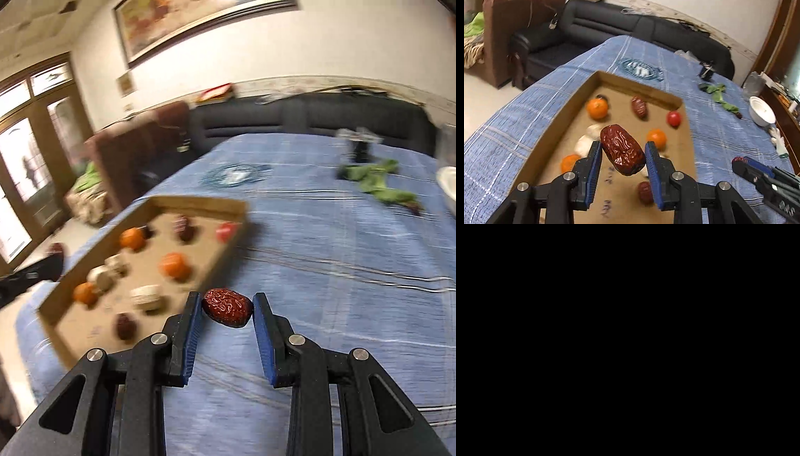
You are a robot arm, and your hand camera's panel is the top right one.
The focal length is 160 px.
<question>Which is farther out, the brown armchair at pixel column 503, row 16 or the black sofa at pixel column 599, row 26?</question>
<answer>The black sofa.</answer>
<question>What's the actual width across the small red fruit at pixel column 673, row 118? Answer in cm.</question>
<answer>Roughly 3.4 cm.</answer>
<question>Identify whichever of the small red fruit at pixel column 673, row 118 and the shallow cardboard tray at pixel column 573, row 108 lies farther from the camera.</question>
<answer>The small red fruit.</answer>
<question>Give the depth of the wrinkled red date at pixel column 621, row 150 relative to the camera. Answer in cm.</question>
<answer>Roughly 11.0 cm.</answer>
